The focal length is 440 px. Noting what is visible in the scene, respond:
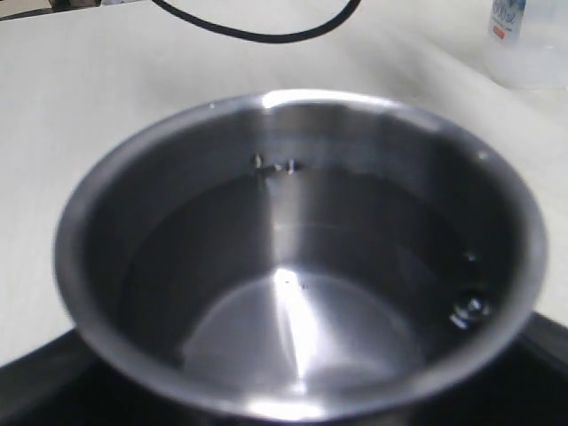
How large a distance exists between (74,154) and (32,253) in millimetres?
72

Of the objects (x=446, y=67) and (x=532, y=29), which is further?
(x=446, y=67)

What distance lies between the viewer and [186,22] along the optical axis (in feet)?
1.297

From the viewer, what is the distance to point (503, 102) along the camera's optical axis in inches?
10.16

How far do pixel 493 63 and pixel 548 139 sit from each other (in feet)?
0.209

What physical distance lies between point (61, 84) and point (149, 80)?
60 millimetres

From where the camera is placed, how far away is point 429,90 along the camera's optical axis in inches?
10.74

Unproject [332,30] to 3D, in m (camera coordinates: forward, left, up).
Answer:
(0.362, -0.041, 0.135)

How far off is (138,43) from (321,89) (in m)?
0.172

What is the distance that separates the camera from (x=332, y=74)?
0.298 metres

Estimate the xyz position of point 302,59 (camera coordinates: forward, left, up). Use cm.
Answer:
(32.1, -1.4, 9.9)

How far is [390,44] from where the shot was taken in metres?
0.334

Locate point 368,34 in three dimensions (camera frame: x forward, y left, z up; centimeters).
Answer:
(35.5, -6.9, 13.0)

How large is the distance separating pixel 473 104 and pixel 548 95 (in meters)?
0.047

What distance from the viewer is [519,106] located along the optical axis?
0.832 feet

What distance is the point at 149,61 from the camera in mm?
328

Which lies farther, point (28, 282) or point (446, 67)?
point (446, 67)

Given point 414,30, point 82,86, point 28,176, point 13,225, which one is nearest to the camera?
point 13,225

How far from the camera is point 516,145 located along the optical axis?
0.223 meters

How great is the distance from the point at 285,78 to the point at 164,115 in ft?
0.283

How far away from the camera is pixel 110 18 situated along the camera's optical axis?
0.413m

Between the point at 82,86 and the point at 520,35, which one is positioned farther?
the point at 82,86

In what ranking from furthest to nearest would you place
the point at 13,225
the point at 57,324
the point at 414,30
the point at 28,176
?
the point at 414,30, the point at 28,176, the point at 13,225, the point at 57,324
